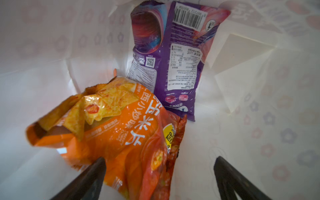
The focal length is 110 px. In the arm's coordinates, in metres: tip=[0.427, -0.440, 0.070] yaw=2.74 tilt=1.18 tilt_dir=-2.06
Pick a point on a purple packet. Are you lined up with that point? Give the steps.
Purple packet: pixel (172, 57)
Going straight down, the gripper lands at: (150, 173)
Offset right in the picture ≈ 0.016 m
Offset up in the picture ≈ 0.125 m
Picture right, in the arm's axes = (cos(yaw), sin(yaw)) = (cos(2.74), sin(2.74)) = (-0.920, 0.391)
Picture up, in the arm's axes = (-sin(yaw), cos(yaw)) = (-0.391, -0.920)
Move = offset right × picture right + offset up × picture up = 0.016 × (-0.920, 0.391) + 0.125 × (-0.391, -0.920) = (-0.064, -0.109) m
New position = tip + move = (0.427, -0.440) + (-0.064, -0.109) = (0.363, -0.549) m
Length of the move = √((-0.064)² + (-0.109)²) = 0.126 m
Lined up (within 0.02 m)? 0.126 ≥ 0.02, so no
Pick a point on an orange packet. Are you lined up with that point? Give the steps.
Orange packet: pixel (121, 132)
Going straight down, the gripper lands at: (150, 173)
Offset right in the picture ≈ -0.038 m
Offset up in the picture ≈ 0.031 m
Picture right, in the arm's axes = (cos(yaw), sin(yaw)) = (cos(2.74), sin(2.74)) = (-0.920, 0.391)
Picture up, in the arm's axes = (-sin(yaw), cos(yaw)) = (-0.391, -0.920)
Move = offset right × picture right + offset up × picture up = -0.038 × (-0.920, 0.391) + 0.031 × (-0.391, -0.920) = (0.023, -0.043) m
New position = tip + move = (0.427, -0.440) + (0.023, -0.043) = (0.450, -0.483) m
Length of the move = √(0.023² + (-0.043)²) = 0.049 m
Lined up (within 0.02 m)? 0.049 ≥ 0.02, so no
